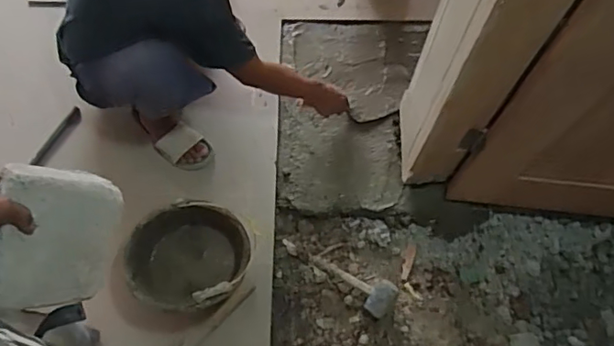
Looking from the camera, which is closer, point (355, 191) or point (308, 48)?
point (355, 191)

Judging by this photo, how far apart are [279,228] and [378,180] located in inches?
11.40

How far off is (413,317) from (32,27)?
1.398 m

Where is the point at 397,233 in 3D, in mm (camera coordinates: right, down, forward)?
(237, 160, 1451)

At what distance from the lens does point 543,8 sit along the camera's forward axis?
2.613 ft

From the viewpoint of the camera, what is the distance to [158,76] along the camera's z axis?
1204 millimetres

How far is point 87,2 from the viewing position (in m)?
1.199

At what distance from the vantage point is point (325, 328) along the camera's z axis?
1376 millimetres

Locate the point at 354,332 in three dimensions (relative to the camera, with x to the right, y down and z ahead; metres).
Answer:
(0.119, 0.403, 1.379)

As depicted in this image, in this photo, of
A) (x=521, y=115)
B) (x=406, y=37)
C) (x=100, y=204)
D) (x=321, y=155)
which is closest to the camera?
(x=100, y=204)

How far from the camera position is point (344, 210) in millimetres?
1450

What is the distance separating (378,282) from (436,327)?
0.183 meters

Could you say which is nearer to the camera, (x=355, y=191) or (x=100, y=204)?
(x=100, y=204)

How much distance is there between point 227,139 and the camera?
152.3 centimetres

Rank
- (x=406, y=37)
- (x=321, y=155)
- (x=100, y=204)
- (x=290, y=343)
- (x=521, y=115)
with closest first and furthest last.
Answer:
(x=100, y=204)
(x=521, y=115)
(x=290, y=343)
(x=321, y=155)
(x=406, y=37)

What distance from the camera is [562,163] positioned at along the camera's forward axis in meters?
1.198

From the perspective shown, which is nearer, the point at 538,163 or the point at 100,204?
the point at 100,204

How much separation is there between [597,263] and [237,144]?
99.6 cm

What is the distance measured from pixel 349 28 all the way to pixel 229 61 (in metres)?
0.550

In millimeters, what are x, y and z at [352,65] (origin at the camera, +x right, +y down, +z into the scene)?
(130, -310, 1608)

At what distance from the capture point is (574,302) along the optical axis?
141.0cm

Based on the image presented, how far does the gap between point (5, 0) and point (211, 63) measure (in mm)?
941

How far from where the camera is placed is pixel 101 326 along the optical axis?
133.2 centimetres
